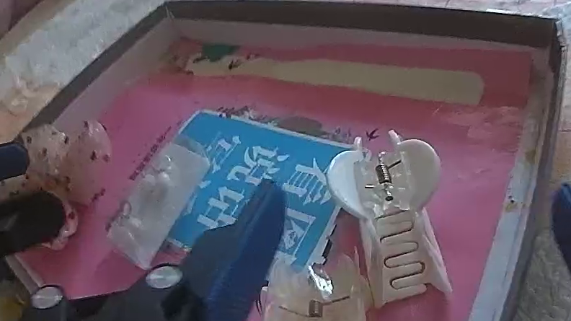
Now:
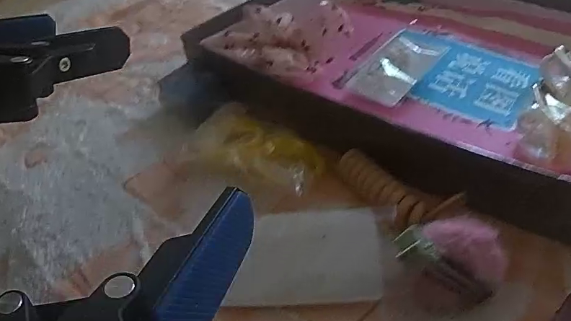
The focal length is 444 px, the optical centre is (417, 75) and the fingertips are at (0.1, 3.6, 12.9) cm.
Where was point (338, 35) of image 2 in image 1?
[94, 163]
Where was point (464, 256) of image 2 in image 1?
out of view
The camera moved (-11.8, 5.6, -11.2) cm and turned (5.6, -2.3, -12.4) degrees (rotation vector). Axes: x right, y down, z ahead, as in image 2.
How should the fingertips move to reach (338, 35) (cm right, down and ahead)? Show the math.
Same point in image 1: (94, 163)
Lens distortion: too large to triangulate
Depth by eye ≈ 30.3 cm
Right of the camera = (x - centre x) * depth / focal length = (338 - 417) * 30.3 / 444 = -5.4 cm
Down from the camera = (y - centre y) * depth / focal length = (35 - 75) * 30.3 / 444 = -2.7 cm
From the fingertips = (right, down, depth) - fingertips = (-5.4, -2.7, 30.3) - (0.1, 3.6, 12.9) = (-5.5, -6.3, 17.4) cm
If I closed now, would that point be between the fingertips? no
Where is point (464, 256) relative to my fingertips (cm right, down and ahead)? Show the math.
Same point in image 1: out of view, so can't triangulate
Depth by eye ≈ 14.8 cm
Right of the camera ≈ 1.7 cm
Down from the camera ≈ 6.4 cm
From the fingertips = (right, down, depth) - fingertips = (1.7, 6.4, 14.8) - (0.1, 3.6, 12.9) = (1.6, 2.8, 1.9) cm
If I closed now, would that point be between the fingertips? no
